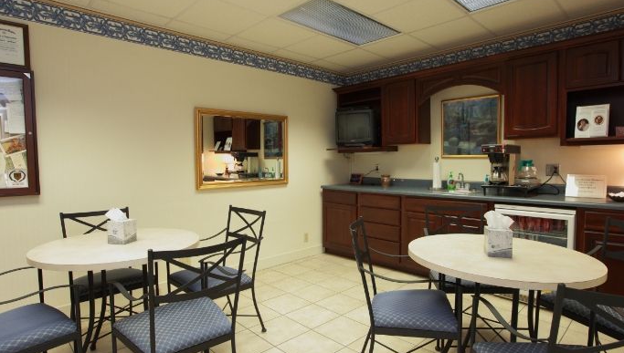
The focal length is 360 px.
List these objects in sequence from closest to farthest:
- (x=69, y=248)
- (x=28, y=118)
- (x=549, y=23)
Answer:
(x=69, y=248), (x=28, y=118), (x=549, y=23)

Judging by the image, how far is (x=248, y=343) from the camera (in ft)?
8.54

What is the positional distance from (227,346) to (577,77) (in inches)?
144

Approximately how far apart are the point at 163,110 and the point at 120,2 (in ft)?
3.22

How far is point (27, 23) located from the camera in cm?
278

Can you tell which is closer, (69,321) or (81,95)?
(69,321)

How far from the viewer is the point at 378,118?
4.83 m

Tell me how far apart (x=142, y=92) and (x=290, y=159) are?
1.88m

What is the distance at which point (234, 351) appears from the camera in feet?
6.59

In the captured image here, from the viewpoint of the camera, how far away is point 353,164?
5.42 metres

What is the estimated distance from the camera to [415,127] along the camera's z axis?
4.34 m

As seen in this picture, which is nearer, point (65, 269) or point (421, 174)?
point (65, 269)

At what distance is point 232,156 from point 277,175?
66cm

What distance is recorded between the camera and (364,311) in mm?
3118

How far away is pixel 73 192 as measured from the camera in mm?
3021

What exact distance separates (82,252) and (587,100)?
13.9 feet

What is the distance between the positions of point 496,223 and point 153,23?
3.21 m

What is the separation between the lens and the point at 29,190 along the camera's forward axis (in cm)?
279

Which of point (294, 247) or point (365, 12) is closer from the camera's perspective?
point (365, 12)

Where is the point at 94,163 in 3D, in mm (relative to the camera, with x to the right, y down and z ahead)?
(-1857, -109, 3119)

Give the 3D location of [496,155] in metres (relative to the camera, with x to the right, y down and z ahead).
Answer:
(1.82, -0.21, 3.60)

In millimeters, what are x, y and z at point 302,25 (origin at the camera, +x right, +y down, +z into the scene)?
(-84, -1400, 3380)

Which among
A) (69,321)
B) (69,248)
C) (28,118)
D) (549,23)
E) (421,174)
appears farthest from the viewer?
(421,174)
